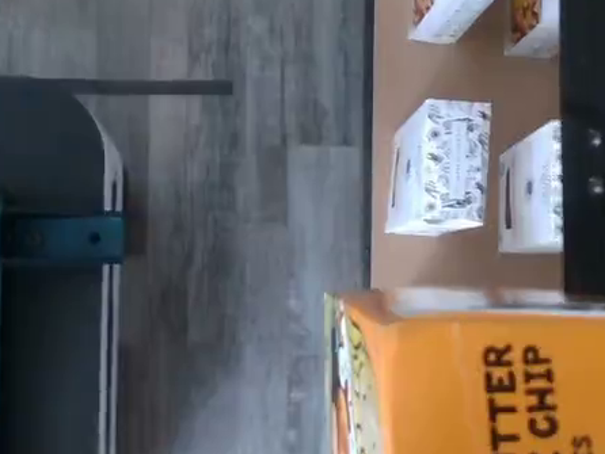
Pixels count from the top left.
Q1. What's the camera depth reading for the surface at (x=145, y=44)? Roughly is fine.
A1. 41 inches.

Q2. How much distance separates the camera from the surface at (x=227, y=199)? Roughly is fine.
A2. 41 inches.

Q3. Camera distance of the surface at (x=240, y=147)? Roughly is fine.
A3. 41 inches.

